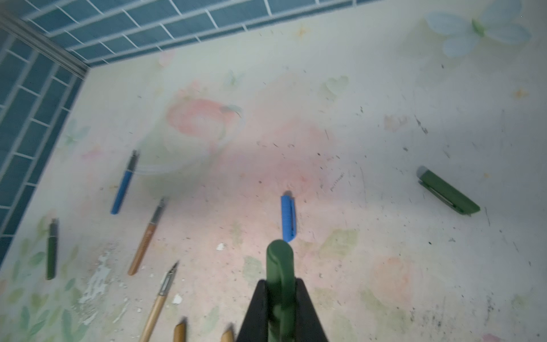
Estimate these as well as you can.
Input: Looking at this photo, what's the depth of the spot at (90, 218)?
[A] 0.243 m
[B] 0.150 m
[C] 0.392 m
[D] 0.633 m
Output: C
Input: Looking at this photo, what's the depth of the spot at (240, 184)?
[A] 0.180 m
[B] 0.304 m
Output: B
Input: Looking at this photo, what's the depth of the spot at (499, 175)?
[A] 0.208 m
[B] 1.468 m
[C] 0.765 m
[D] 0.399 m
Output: A
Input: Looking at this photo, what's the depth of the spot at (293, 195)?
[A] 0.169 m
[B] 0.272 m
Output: B
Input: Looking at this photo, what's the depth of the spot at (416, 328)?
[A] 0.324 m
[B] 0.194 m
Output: B
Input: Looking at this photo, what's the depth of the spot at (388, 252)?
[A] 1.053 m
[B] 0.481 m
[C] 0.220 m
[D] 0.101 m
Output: C
